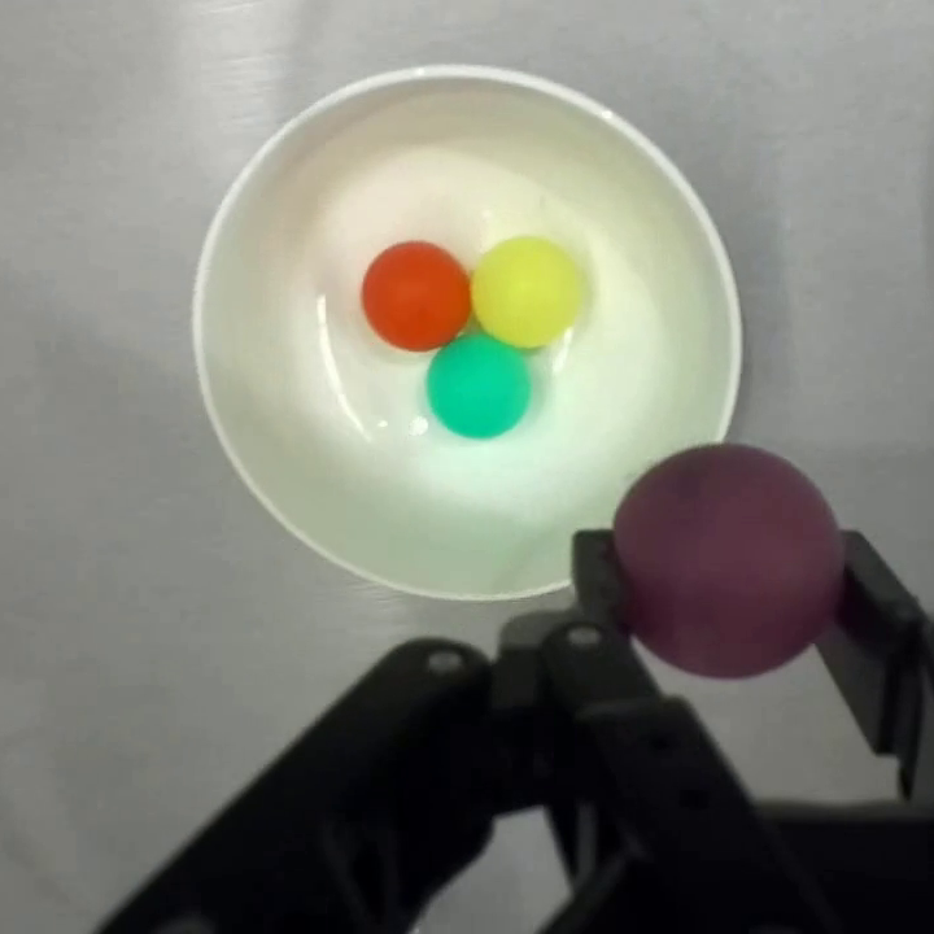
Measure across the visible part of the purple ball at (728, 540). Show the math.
Real span ~ 4.1 cm
Edge pixels: (713, 445), (750, 678)
Span in pixels = sqrt((750 - 713)**2 + (678 - 445)**2) = 236 px
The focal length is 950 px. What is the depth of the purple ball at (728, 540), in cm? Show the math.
Distance = focal length * real span / span in pixels = 950 * 4.1 / 236 = 16.5 cm
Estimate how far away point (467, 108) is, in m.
0.301
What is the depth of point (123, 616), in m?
0.436
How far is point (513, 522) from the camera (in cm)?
36.8
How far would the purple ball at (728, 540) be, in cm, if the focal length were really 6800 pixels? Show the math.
Distance = focal length * real span / span in pixels = 6800 * 4.1 / 236 = 118.1 cm
